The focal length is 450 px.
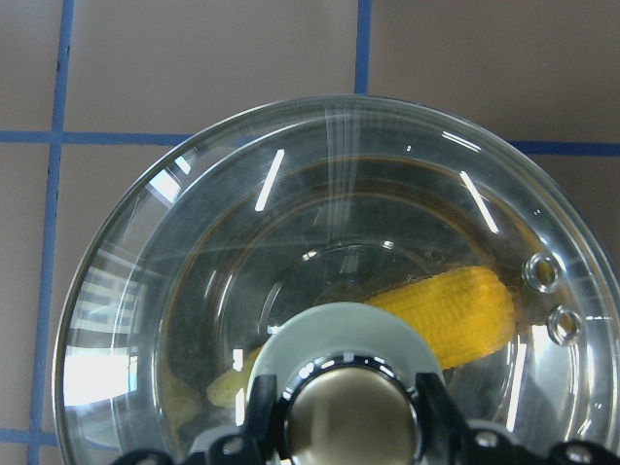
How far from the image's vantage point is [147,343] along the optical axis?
23.1cm

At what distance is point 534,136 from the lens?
330 millimetres

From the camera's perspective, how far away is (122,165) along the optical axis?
1.166 ft

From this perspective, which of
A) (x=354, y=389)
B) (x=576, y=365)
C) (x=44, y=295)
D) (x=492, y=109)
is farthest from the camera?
(x=44, y=295)

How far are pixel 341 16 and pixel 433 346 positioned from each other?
0.851 ft

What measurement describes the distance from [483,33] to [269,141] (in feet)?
0.704

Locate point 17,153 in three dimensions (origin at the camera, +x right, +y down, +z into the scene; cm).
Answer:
(-23.6, -6.4, 36.3)

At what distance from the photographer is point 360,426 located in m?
0.138

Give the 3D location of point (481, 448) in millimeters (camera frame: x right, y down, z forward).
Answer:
(41, 52, 107)

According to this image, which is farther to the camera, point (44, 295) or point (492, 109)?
point (44, 295)

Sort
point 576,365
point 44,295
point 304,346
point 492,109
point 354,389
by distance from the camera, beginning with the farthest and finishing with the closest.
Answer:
1. point 44,295
2. point 492,109
3. point 576,365
4. point 304,346
5. point 354,389

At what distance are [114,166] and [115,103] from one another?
51mm

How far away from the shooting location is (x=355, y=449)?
136 mm

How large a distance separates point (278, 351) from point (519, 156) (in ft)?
0.461

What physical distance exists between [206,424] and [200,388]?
1.9cm

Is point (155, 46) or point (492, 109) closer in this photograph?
point (492, 109)

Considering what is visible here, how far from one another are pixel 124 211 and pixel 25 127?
21.8 centimetres

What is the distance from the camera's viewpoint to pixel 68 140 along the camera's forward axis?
1.182 ft

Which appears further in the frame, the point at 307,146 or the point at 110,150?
the point at 110,150

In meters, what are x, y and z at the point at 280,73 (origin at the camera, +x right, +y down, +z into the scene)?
(-0.023, -0.123, 0.348)

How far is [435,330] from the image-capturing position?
223 mm

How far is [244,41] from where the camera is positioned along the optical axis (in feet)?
1.155

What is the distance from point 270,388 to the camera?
0.144 metres
